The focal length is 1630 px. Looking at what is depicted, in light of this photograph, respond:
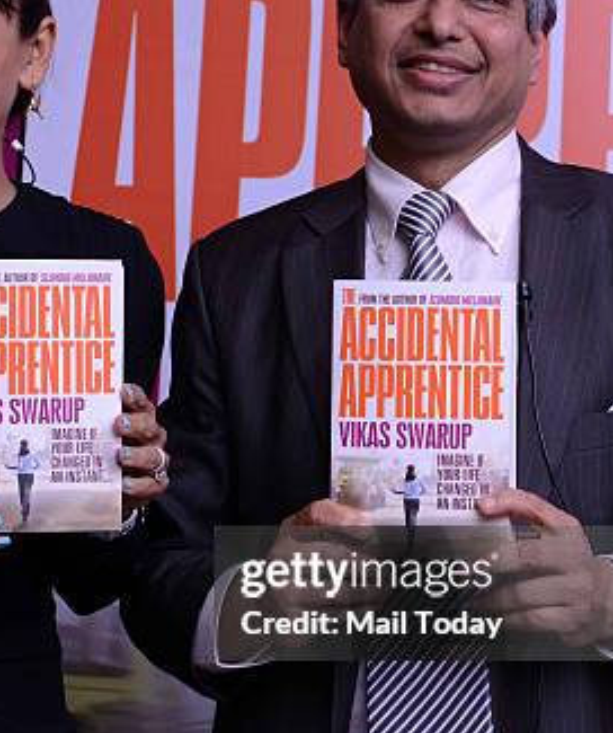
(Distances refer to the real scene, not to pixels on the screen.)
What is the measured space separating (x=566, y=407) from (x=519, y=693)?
0.29 metres

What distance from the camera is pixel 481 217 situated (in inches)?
70.0

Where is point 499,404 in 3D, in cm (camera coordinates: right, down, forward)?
(18, 4, 151)

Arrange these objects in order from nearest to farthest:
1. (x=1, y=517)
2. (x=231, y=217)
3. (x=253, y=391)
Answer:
(x=1, y=517) < (x=253, y=391) < (x=231, y=217)

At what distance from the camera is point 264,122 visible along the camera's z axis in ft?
9.79

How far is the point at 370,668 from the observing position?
169 cm

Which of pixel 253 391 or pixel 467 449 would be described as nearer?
pixel 467 449

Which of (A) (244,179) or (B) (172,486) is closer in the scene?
(B) (172,486)

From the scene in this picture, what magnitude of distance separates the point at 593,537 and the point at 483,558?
6.4 inches

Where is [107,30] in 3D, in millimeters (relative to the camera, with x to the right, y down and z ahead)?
(-368, -620, 2987)

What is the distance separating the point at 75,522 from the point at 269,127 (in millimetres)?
1607

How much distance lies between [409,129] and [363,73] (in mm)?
84

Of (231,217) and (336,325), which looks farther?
(231,217)

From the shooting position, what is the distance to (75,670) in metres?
2.92

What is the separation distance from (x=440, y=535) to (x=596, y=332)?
12.4 inches

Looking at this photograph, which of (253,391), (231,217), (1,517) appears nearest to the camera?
(1,517)

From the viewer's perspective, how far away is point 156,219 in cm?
298

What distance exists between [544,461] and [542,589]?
7.3 inches

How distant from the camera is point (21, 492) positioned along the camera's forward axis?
147 centimetres

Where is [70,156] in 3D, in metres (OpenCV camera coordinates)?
(-0.43, -0.39, 2.98)

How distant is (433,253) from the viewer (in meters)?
1.74

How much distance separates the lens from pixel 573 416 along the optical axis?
166 centimetres

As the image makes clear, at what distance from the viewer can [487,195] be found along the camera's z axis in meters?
1.79
